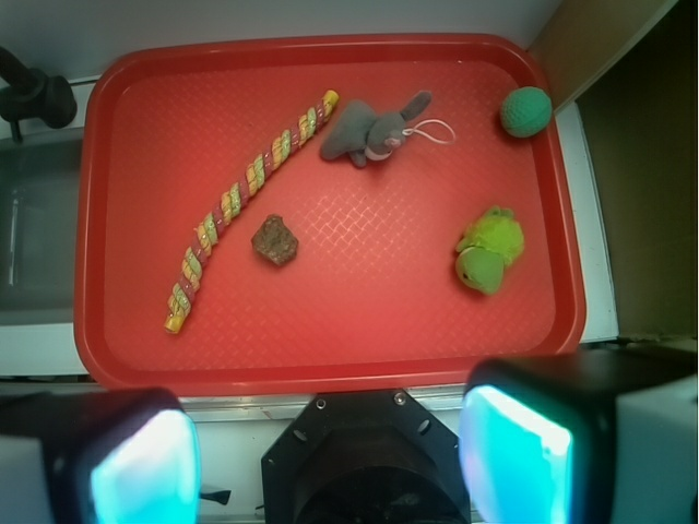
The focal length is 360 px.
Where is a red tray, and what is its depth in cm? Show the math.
Position in the image: (360, 316)
Endpoints: (316, 38), (333, 388)
Apparent size = sqrt((333 - 316)^2 + (388 - 38)^2) = 350 px
True size: about 29.5 cm
Distance from the camera = focal length * true size / apparent size = 360 * 29.5 / 350 = 30.3 cm
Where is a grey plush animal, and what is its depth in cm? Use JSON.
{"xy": [369, 133], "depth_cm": 27.9}
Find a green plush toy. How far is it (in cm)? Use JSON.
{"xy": [488, 252], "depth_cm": 27.3}
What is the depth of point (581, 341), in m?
0.30
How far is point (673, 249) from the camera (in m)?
0.25
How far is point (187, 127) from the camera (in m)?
0.31
